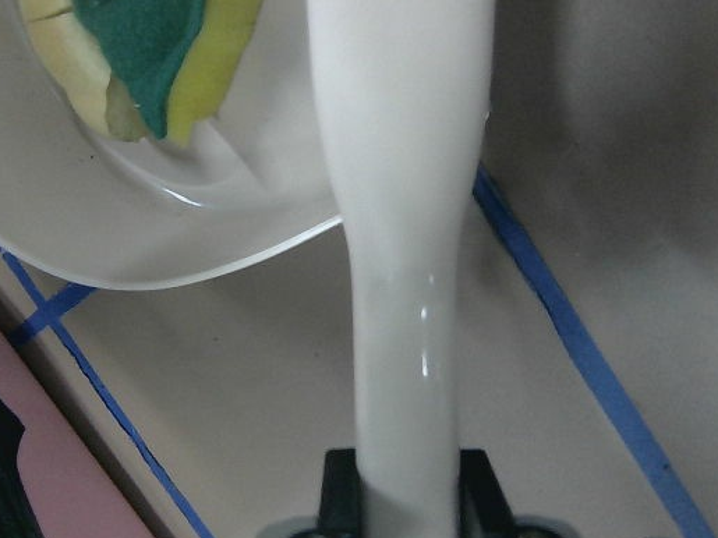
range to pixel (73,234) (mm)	225
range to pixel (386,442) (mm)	142
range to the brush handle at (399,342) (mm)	141
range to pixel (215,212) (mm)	245
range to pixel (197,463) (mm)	331
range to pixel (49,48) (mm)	207
